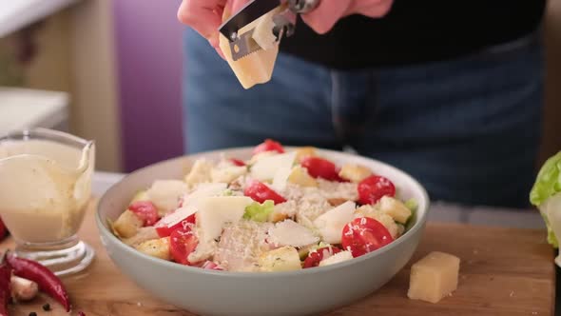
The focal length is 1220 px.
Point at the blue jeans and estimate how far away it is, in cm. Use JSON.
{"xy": [386, 116], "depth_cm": 122.7}
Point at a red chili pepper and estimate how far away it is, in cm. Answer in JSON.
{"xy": [40, 278], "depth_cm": 91.5}
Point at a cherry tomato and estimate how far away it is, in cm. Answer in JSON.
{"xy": [364, 236], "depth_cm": 86.7}
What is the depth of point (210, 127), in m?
1.281
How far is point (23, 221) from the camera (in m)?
0.931
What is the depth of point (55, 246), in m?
0.959
